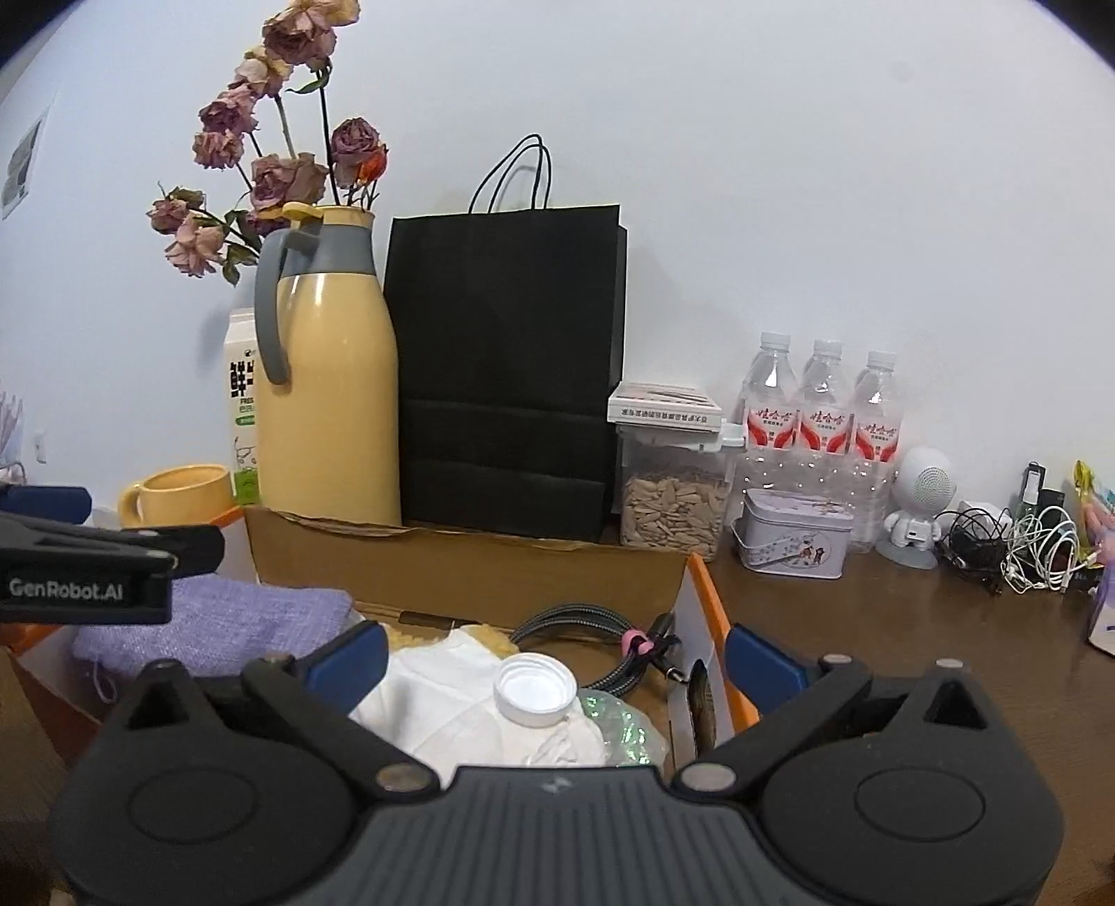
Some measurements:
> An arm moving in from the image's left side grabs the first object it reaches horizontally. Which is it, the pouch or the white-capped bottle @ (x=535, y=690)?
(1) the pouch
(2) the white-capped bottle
(1) the pouch
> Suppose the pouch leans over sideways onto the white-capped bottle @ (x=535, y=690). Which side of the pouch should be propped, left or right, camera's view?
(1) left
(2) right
(2) right
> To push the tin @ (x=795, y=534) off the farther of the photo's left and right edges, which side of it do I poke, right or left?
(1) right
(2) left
(1) right
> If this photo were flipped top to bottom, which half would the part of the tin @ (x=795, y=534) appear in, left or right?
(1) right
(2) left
(1) right
